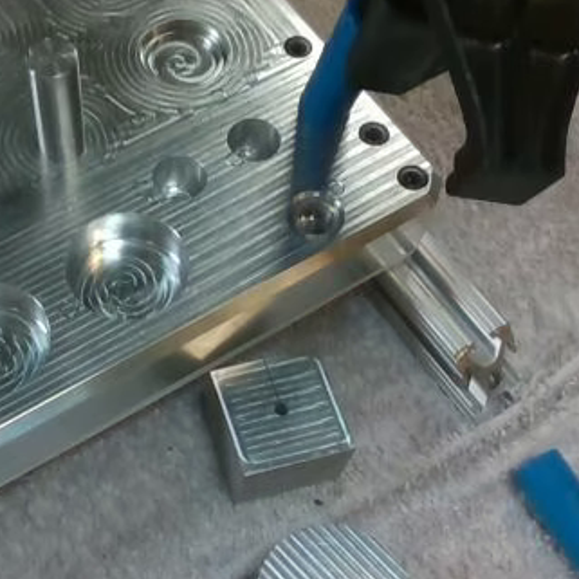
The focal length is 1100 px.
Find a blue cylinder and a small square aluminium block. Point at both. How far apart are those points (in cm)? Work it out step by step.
Blue cylinder: at (558, 498), depth ≈ 37.2 cm
Small square aluminium block: at (282, 435), depth ≈ 36.4 cm
Difference in the image plane ≈ 9.6 cm
Depth difference = 37.2 − 36.4 = 0.8 cm
Distance = √(difference in the image plane² + depth difference²) = √(9.6² + 0.8²) = 9.6 cm
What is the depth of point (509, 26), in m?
0.252
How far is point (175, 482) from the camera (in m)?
0.386
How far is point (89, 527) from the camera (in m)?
0.378
